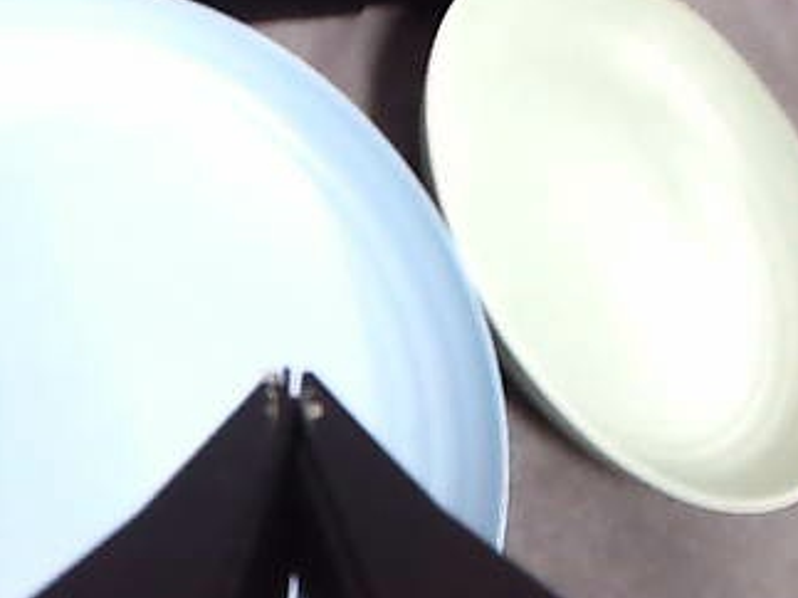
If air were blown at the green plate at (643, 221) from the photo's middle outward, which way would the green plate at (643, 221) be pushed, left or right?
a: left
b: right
b
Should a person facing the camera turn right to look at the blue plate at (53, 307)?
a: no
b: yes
b
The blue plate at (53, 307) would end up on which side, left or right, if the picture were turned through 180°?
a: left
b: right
b
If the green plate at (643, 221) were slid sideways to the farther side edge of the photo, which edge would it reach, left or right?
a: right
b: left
b
